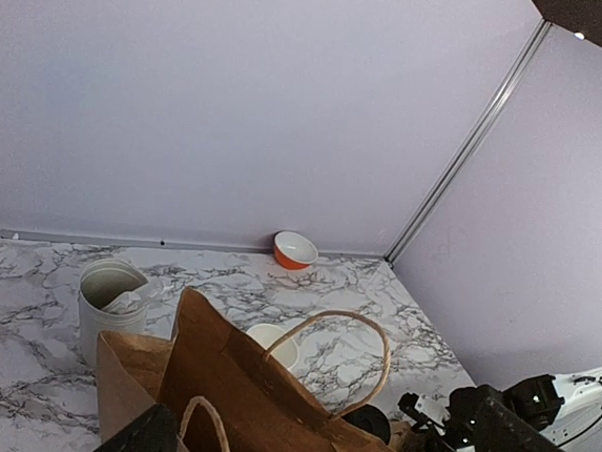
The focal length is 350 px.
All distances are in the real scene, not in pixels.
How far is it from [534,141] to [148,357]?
101.1 centimetres

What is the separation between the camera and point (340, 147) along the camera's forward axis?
2.721 feet

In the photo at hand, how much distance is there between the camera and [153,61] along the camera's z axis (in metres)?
0.539

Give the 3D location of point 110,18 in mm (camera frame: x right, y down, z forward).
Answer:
(-313, -339, 458)

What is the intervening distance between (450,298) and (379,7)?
827mm

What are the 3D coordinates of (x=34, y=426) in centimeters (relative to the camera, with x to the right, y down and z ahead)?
(-38.0, 27.2, 34.6)

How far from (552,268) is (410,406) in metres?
0.558

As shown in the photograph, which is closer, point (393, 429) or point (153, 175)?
point (393, 429)

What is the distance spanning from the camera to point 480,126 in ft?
3.111

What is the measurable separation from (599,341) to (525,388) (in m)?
0.421

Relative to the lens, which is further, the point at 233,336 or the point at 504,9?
the point at 504,9

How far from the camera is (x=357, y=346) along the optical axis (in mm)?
773

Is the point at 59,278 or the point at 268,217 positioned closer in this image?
the point at 59,278

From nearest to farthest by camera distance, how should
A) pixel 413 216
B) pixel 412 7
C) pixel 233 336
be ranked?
pixel 233 336 < pixel 412 7 < pixel 413 216

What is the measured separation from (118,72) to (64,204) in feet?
0.966

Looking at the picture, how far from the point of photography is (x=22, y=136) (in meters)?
0.501

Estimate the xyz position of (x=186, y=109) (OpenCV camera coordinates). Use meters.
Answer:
(-0.217, -0.219, 0.624)

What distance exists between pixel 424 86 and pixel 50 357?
0.962m

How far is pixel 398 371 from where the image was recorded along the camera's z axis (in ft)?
2.474

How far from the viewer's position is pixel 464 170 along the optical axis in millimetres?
1009

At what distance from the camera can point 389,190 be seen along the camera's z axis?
0.997m

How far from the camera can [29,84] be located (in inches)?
17.94

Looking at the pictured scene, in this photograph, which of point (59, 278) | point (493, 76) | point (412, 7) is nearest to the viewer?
point (59, 278)
